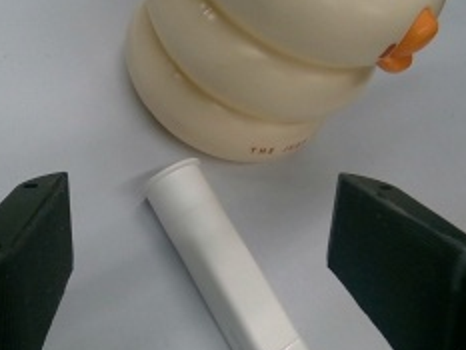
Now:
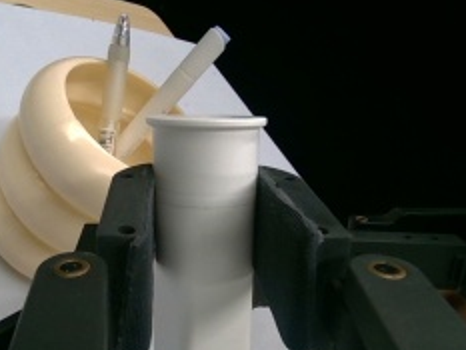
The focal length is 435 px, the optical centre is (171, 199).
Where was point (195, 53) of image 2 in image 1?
out of view
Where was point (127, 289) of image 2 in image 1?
on the gripper
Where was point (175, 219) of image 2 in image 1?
moved
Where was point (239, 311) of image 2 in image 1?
moved
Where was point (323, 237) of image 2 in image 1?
on the gripper
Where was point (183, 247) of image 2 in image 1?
moved
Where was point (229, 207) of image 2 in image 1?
moved
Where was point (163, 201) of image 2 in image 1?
moved
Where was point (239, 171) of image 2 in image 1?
moved
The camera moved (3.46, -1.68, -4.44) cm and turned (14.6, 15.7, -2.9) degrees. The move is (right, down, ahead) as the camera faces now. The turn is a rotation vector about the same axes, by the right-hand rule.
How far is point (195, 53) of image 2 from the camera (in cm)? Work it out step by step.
Match in image 1: out of view, so can't triangulate
Estimated depth ≈ 22.5 cm
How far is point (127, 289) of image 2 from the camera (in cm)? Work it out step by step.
Match in image 1: it moves with the camera, so can't triangulate
Estimated depth ≈ 6.6 cm
